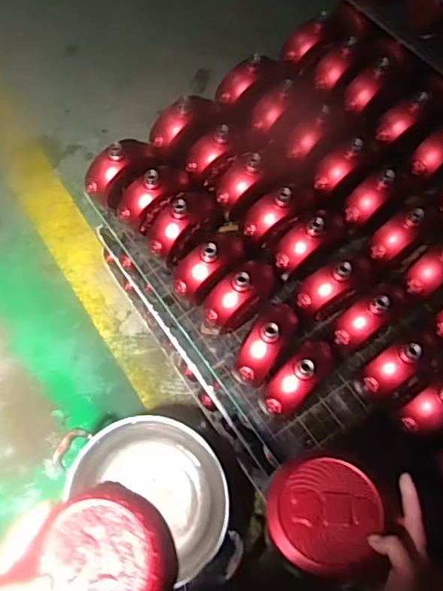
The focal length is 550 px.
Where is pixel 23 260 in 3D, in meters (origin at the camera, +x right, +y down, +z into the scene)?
(-0.540, -0.096, 1.457)

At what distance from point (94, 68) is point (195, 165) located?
94.9cm

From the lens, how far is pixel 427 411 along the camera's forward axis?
851 mm

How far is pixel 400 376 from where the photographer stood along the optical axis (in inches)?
33.67

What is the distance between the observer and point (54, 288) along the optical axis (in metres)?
1.450

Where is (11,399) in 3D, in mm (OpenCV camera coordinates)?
(-511, 252, 1304)

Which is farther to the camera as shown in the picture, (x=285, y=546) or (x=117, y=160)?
(x=117, y=160)

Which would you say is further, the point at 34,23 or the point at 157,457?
the point at 34,23

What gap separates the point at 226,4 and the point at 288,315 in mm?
1380

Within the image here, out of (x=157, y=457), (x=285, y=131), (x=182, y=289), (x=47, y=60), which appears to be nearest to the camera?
(x=182, y=289)

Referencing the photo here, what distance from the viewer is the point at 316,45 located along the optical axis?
3.440ft

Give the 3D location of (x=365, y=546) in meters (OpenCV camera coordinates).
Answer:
(0.146, 0.257, 0.586)

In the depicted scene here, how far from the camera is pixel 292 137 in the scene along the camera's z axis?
0.982m

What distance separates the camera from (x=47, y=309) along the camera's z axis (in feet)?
4.702

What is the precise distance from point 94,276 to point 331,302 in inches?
30.47

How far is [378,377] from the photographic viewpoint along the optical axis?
0.882 m

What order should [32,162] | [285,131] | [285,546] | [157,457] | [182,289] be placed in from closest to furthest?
[285,546] → [182,289] → [285,131] → [157,457] → [32,162]

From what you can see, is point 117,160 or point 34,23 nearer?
point 117,160

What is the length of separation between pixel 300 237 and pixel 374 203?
15.2cm

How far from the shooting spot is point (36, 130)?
61.49 inches

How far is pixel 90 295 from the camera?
1.454 metres

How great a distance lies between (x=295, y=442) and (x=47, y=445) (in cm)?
68.3

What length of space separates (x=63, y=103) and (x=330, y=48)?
898mm
